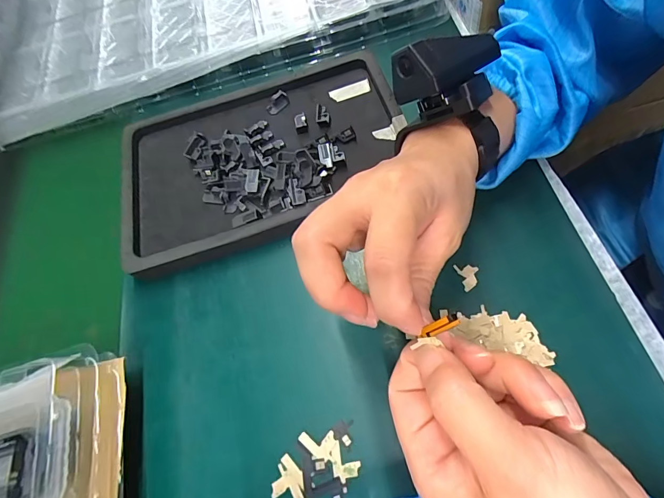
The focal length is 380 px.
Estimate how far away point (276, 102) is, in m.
0.35
